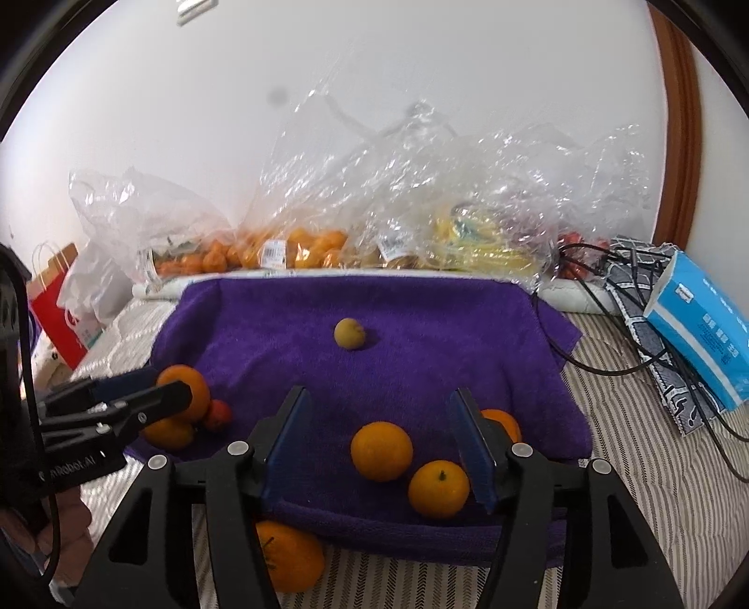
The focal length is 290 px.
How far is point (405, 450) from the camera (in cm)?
14.1
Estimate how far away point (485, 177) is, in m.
0.273
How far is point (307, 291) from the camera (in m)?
0.276
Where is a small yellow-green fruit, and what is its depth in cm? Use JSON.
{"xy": [350, 334], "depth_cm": 23.2}
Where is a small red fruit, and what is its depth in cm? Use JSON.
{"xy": [218, 415], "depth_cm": 17.3}
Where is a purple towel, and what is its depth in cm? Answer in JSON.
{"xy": [422, 337], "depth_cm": 24.0}
